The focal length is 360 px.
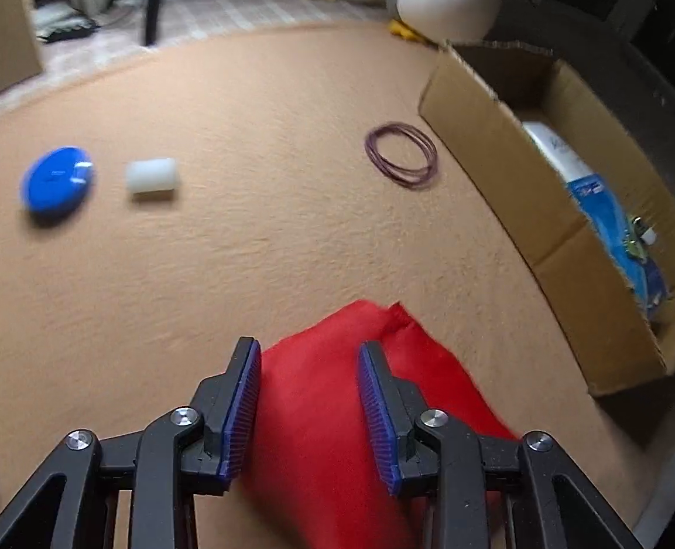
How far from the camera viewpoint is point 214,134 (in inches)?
8.40

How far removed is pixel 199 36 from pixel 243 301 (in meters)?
0.269

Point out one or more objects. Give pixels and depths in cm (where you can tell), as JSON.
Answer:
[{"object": "blue disc", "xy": [57, 185], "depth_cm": 16.2}, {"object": "small white roll", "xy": [151, 174], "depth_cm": 17.9}, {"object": "purple band", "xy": [401, 154]}, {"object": "tan mat", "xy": [249, 100], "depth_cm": 23.3}, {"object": "red pouch", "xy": [325, 440], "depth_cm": 11.2}]

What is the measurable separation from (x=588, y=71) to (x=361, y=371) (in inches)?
26.96

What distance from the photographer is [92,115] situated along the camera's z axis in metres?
0.204

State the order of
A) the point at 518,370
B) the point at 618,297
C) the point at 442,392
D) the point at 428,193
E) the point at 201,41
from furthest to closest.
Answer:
1. the point at 201,41
2. the point at 428,193
3. the point at 518,370
4. the point at 618,297
5. the point at 442,392

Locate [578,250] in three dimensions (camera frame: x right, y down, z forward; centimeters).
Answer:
(13.6, -1.1, 17.1)

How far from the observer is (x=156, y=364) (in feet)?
0.493

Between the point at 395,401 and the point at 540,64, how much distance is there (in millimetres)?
343

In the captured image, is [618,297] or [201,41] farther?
[201,41]

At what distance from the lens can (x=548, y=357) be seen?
19.2 centimetres

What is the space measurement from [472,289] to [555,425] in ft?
0.330

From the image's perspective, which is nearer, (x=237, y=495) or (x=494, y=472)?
(x=494, y=472)

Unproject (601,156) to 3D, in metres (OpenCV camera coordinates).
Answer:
(0.255, -0.106, 0.263)

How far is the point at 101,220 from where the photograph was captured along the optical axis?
0.173m

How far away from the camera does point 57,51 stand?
236mm

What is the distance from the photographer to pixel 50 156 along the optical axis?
0.168m

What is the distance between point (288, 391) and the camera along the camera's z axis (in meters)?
0.123
